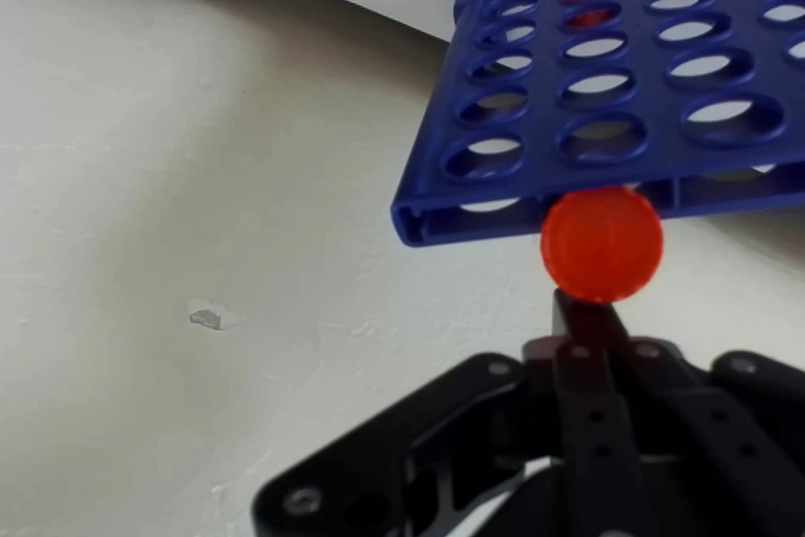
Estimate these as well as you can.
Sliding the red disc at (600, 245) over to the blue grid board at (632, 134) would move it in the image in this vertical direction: up.
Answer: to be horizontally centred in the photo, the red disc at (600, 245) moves left.
